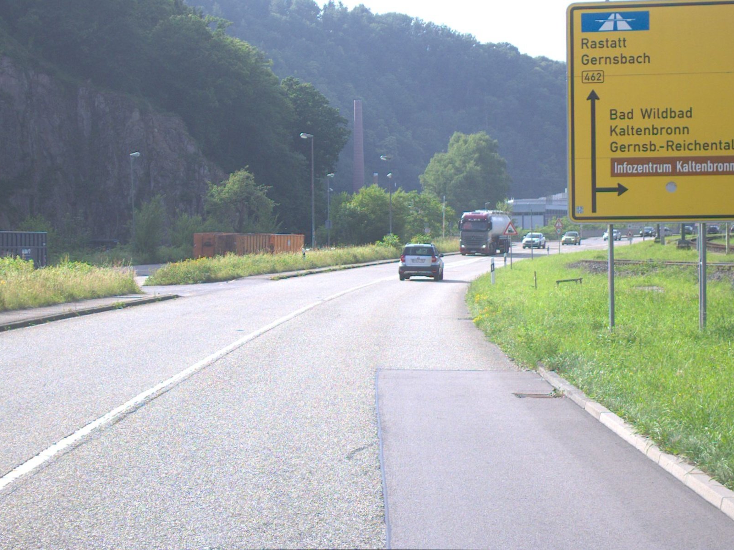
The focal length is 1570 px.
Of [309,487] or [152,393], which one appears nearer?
[309,487]

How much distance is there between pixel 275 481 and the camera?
1043cm

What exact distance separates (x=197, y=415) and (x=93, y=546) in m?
6.37

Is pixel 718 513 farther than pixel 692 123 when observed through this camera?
No

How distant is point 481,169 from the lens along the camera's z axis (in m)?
21.8

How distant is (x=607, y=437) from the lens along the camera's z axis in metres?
13.2

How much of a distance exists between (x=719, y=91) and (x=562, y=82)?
2.10 meters

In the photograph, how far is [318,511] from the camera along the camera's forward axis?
9.37m

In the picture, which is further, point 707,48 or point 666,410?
point 707,48

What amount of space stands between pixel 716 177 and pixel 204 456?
11661mm

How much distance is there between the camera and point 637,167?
70.5 ft

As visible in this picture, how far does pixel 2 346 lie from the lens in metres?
23.1

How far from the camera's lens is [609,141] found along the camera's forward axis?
21536 mm

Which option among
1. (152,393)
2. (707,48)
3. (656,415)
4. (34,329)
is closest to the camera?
(656,415)

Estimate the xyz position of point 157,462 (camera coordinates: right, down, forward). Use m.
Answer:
(-1.51, 1.34, 11.31)

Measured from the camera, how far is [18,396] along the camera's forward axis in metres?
16.0

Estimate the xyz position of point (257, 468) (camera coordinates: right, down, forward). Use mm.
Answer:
(-776, 1353, 11070)

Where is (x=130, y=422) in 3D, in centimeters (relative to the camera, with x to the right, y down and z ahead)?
(-208, 129, 1383)

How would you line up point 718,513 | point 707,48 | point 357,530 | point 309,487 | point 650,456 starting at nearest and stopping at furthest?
point 357,530, point 718,513, point 309,487, point 650,456, point 707,48

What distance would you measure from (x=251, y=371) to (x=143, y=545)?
37.4 feet

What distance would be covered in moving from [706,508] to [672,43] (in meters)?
12.7

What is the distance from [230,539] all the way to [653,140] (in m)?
14.3

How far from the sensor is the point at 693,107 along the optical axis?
70.0 ft
